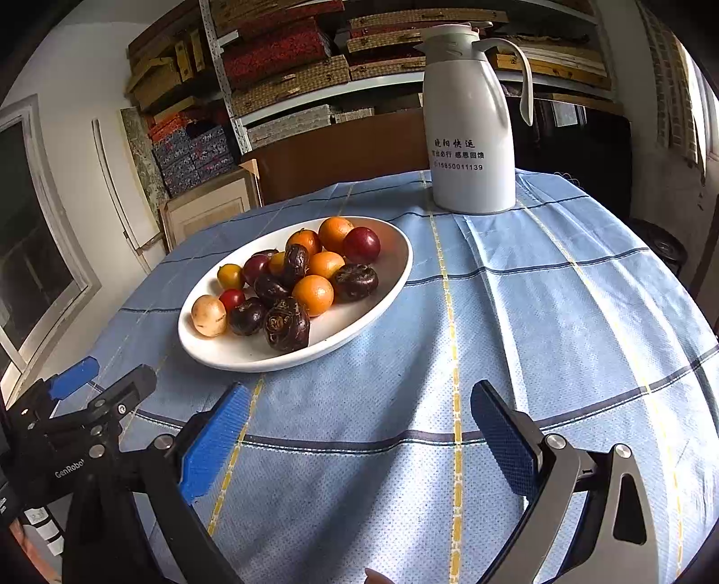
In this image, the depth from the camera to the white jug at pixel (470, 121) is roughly 28.6 cm.
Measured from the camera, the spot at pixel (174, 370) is 24.5 cm away.
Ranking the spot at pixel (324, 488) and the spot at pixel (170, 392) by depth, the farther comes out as the spot at pixel (170, 392).
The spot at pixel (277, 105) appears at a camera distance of 92.6 cm.
